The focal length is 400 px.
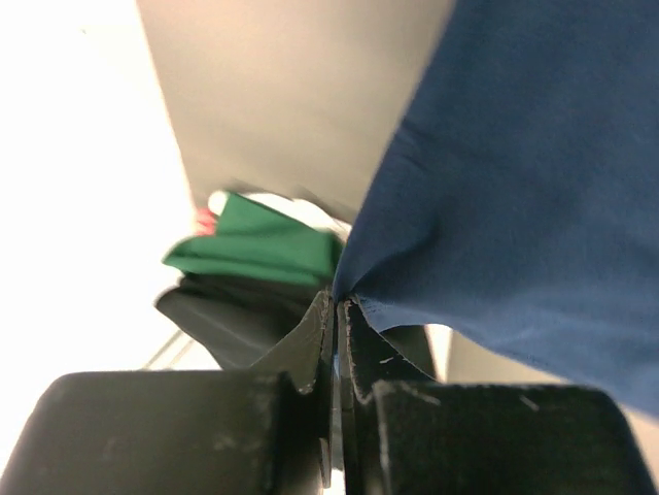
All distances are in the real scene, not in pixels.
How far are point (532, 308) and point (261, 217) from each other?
0.622ft

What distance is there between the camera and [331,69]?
20.1 centimetres

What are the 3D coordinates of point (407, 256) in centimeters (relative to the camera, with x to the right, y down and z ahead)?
(2.9, 0.3, 16.3)

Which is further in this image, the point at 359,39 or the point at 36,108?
the point at 36,108

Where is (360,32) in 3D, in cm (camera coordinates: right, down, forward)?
(1.2, -9.6, 17.8)

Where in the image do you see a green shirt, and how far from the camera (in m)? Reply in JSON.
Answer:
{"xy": [257, 248], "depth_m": 0.284}

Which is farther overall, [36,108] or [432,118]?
[36,108]

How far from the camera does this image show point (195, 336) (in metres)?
0.29

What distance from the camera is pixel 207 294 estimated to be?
0.878 feet

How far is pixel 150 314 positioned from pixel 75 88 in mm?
254

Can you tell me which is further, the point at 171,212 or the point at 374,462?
the point at 171,212

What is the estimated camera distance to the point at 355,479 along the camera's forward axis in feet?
0.21

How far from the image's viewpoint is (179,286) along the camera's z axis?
0.911 feet

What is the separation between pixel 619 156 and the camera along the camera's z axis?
148mm

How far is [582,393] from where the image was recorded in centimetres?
3.3

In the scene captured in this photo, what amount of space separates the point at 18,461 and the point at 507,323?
18.1cm

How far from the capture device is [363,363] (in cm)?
8.1

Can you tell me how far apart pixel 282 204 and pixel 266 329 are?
3.72 inches
